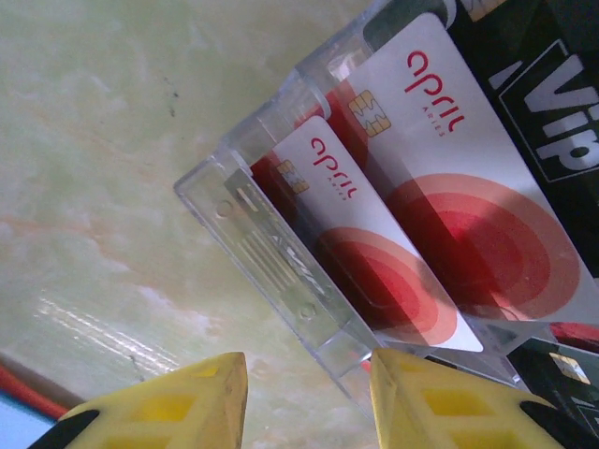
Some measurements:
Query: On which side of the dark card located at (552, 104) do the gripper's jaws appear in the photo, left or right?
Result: left
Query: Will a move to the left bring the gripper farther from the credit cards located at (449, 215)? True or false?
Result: true
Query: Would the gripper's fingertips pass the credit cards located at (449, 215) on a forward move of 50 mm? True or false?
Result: true
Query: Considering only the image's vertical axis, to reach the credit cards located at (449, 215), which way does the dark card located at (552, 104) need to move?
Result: down
